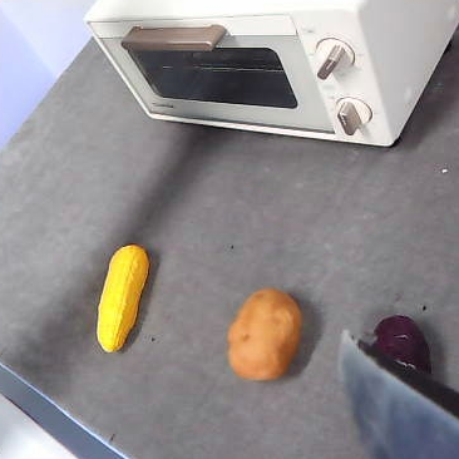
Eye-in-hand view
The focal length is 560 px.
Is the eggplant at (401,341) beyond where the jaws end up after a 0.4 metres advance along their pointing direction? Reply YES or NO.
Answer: NO.
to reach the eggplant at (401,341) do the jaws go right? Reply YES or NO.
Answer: YES.
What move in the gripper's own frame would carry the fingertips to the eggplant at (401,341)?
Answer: Right by 0.204 metres; down by 0.172 metres; forward by 0.287 metres.
